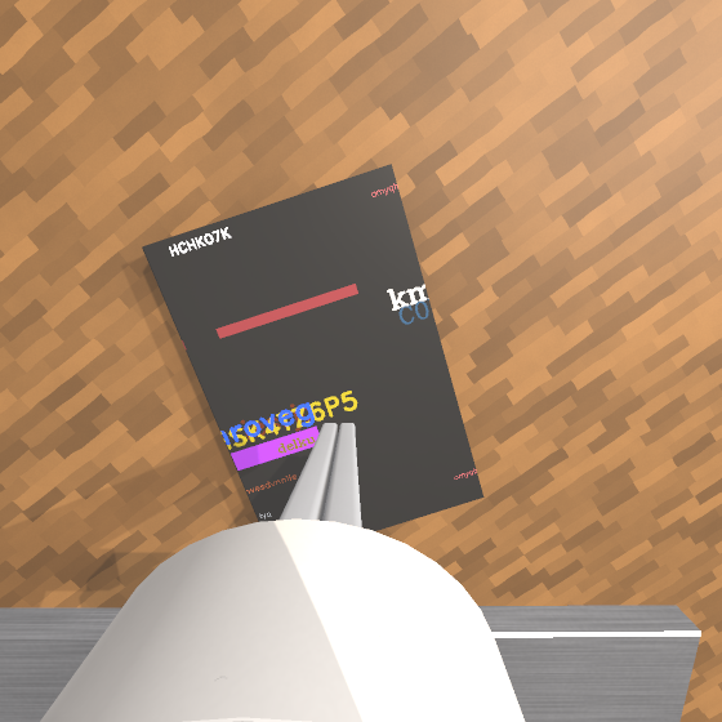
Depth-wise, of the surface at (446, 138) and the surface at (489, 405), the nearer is the surface at (446, 138).
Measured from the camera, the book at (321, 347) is 19.6 centimetres away.
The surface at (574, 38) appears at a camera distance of 18.7 centimetres.
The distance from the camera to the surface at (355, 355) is 19.8 centimetres.
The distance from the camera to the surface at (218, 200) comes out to 19.5 centimetres.
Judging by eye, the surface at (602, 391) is 22.5 centimetres from the camera.
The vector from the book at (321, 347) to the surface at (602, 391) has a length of 17.2 centimetres.
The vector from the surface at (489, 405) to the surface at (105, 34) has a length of 27.5 centimetres.
